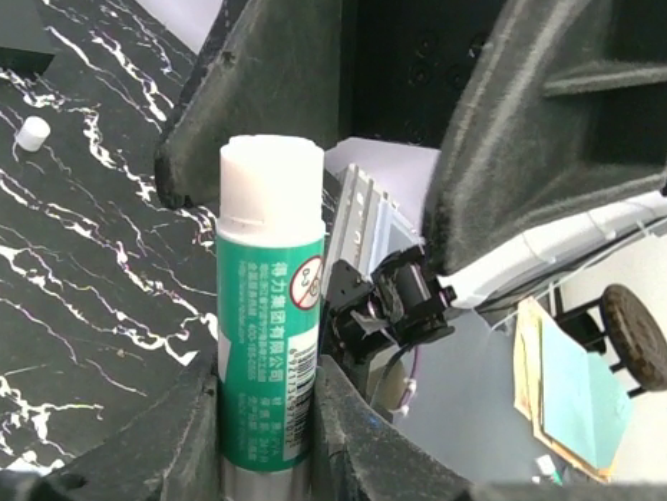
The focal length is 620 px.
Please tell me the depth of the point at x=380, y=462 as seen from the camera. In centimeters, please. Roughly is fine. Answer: 8 centimeters or so.
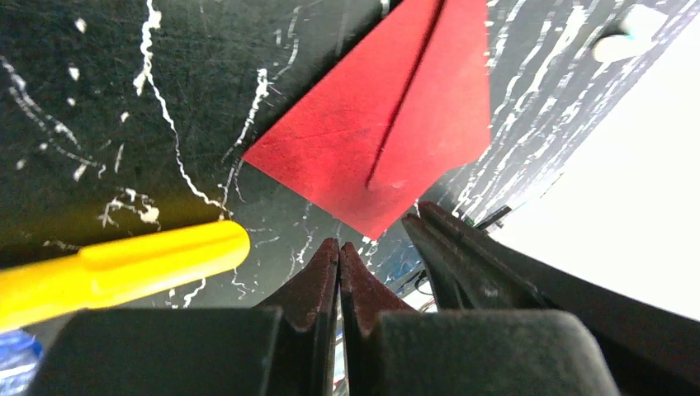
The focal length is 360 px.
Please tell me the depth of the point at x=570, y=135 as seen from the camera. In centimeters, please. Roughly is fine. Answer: 50 centimeters or so.
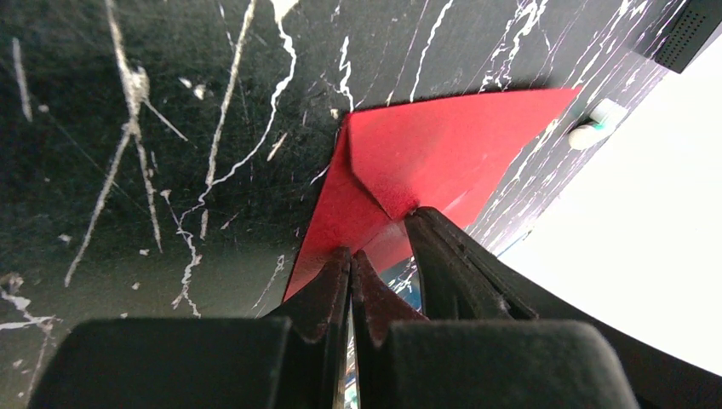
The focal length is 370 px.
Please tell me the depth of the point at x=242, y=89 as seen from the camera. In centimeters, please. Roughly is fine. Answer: 7 centimeters or so.
